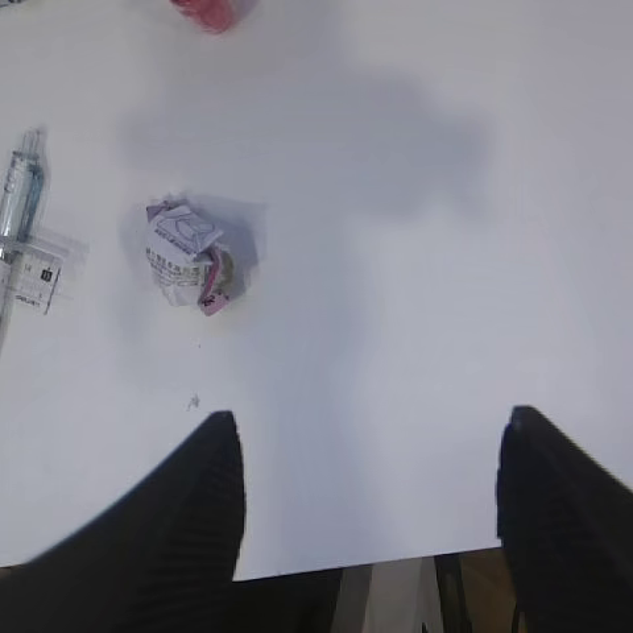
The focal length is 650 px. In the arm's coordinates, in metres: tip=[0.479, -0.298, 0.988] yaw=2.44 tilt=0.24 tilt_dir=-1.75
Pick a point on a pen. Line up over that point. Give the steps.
Pen: pixel (24, 178)
Spot straight below the gripper: (407, 258)
Gap right in the image ≈ -0.186 m
Gap up in the image ≈ 0.036 m
Image right, in the arm's axes = (cos(yaw), sin(yaw)) = (cos(2.44), sin(2.44)) = (-0.764, 0.645)
Image up, in the arm's axes = (-sin(yaw), cos(yaw)) = (-0.645, -0.764)
Move = gap right × image right + gap up × image up = -0.186 × (-0.764, 0.645) + 0.036 × (-0.645, -0.764) = (0.119, -0.147) m
New position = tip + move = (0.479, -0.298) + (0.119, -0.147) = (0.598, -0.445) m
Length of the move = √(0.119² + (-0.147)²) = 0.189 m
Lined up to begin with (within 0.02 m)? 0.189 ≥ 0.02, so no
